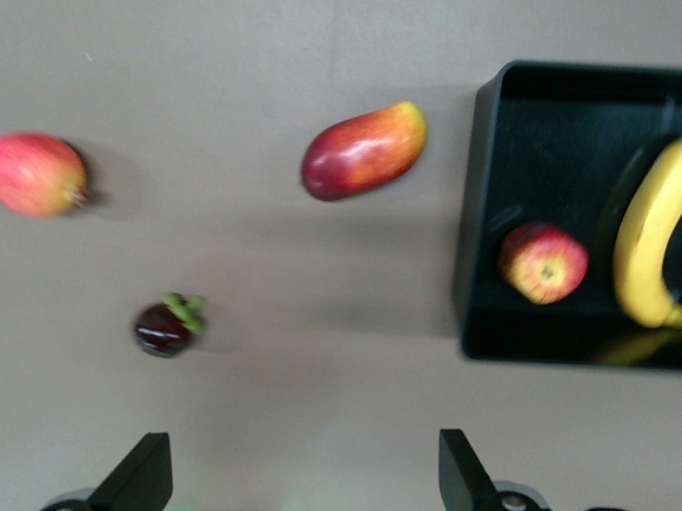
depth of pixel (129, 314) (meters) ... 0.504
depth of pixel (426, 504) (meters) ... 0.568
depth of pixel (501, 139) (meters) ... 0.431
depth of pixel (648, 59) (meters) ... 0.408
depth of pixel (161, 11) (meters) ... 0.410
depth of pixel (176, 91) (meters) ... 0.430
distance camera to pixel (606, 7) (meters) ... 0.398
pixel (648, 59) → pixel (501, 139) length (meters) ... 0.140
